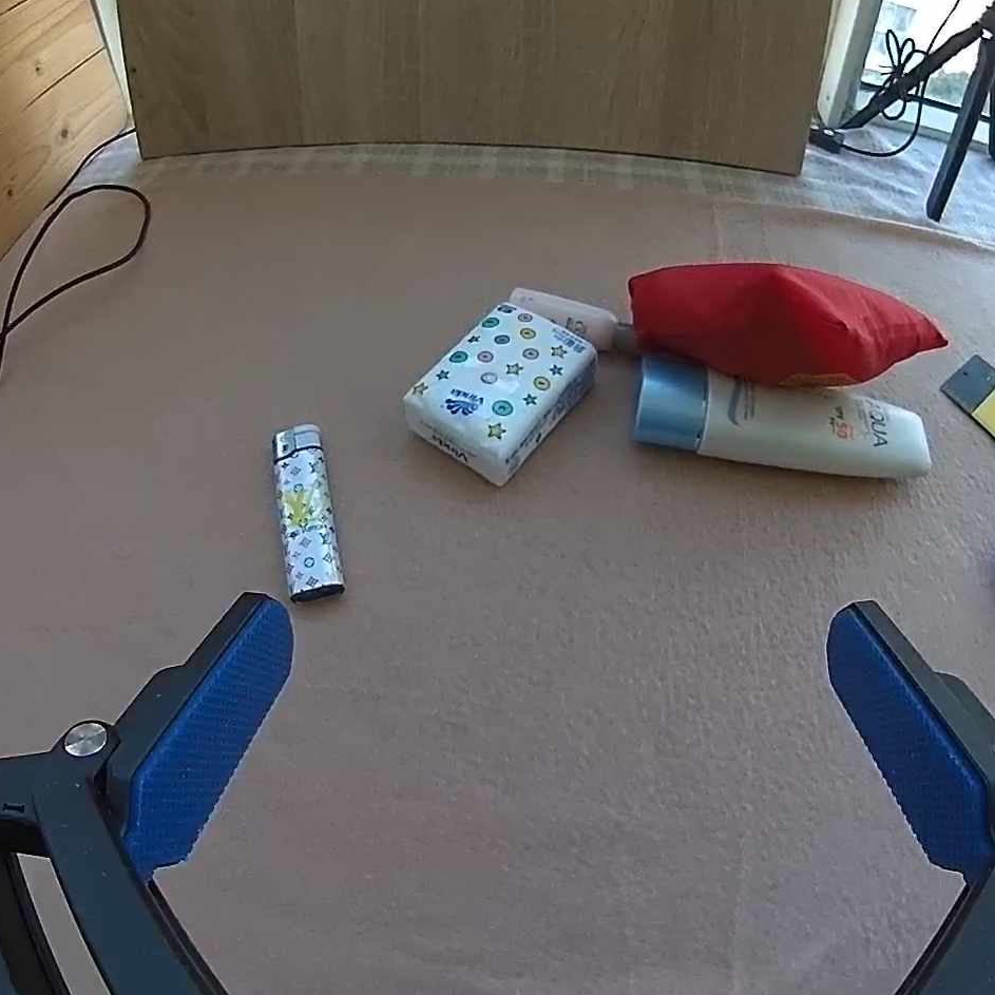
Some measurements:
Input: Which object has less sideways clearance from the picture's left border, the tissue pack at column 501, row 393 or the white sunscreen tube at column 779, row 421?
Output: the tissue pack
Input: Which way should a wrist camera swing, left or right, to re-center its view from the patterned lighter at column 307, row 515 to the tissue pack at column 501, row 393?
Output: right
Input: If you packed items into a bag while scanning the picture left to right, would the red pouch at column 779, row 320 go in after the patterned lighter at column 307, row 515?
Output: yes
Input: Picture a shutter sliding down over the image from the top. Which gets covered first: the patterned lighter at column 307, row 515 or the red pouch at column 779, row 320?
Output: the red pouch
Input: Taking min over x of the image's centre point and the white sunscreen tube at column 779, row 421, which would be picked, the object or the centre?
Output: the centre
